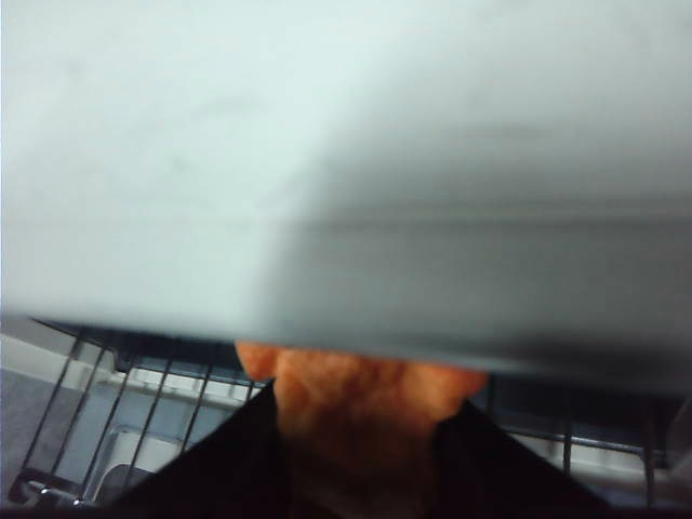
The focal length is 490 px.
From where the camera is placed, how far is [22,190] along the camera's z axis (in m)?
0.080

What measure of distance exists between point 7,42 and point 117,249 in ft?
0.320

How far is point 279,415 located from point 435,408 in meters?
0.027

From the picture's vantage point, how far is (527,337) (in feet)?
0.149

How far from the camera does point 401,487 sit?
0.080m

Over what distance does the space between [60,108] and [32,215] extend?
24mm

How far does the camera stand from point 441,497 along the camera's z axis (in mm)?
87

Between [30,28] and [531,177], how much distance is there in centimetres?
12.8

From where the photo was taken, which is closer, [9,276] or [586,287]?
[586,287]

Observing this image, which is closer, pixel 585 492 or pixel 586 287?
pixel 586 287

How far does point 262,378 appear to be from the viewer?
88mm

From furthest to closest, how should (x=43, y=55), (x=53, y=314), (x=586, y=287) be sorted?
(x=43, y=55)
(x=53, y=314)
(x=586, y=287)

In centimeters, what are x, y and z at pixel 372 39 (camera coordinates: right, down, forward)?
(0.2, -2.6, 5.9)

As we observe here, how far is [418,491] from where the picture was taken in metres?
0.082

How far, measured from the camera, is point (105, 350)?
0.268 metres

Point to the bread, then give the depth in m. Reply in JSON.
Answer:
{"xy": [357, 394], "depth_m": 0.080}

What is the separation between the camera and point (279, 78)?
0.063 meters

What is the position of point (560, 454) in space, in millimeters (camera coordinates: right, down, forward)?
(73, 70, 173)
